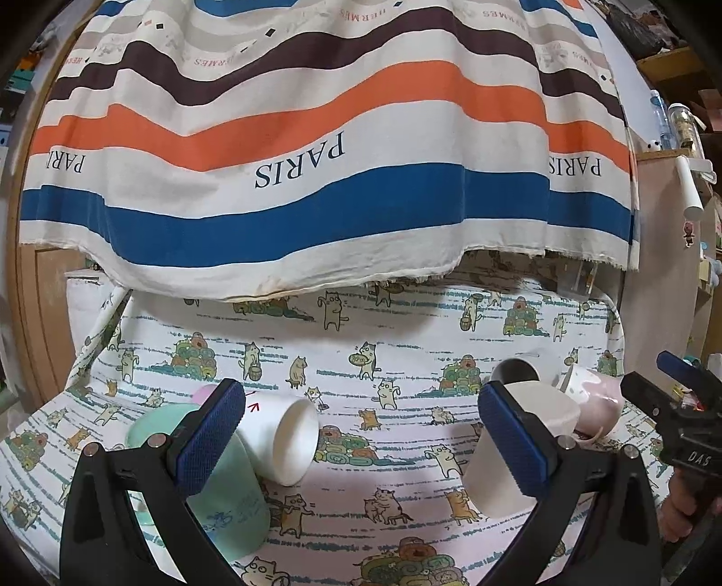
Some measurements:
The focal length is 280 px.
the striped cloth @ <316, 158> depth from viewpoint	11.0 inches.
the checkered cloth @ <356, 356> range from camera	Not in frame.
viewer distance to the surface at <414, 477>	8.5 inches.
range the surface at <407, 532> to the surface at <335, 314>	10.7 inches.
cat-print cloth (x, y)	<361, 519>
